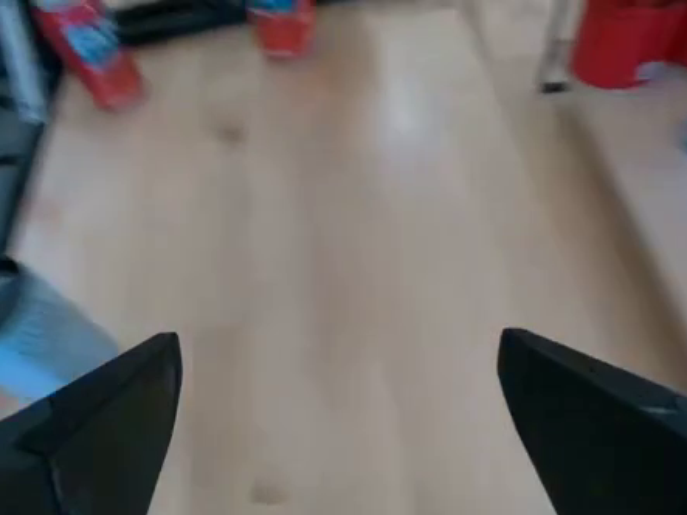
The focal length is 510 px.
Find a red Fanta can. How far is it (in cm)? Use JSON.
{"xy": [76, 24], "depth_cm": 48.1}
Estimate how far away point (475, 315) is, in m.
0.352
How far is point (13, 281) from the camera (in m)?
0.244
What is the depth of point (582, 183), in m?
0.393
